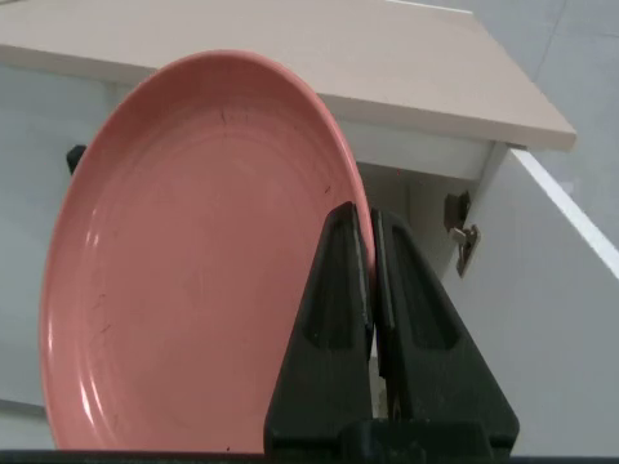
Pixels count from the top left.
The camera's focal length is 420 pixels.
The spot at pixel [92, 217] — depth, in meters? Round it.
0.21 meters
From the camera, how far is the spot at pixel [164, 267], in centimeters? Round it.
19 centimeters
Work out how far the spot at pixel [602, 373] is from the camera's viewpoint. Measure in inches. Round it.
9 inches
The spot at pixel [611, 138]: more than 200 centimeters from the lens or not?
no
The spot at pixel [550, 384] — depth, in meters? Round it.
0.28 meters
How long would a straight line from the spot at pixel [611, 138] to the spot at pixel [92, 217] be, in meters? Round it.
1.03 meters
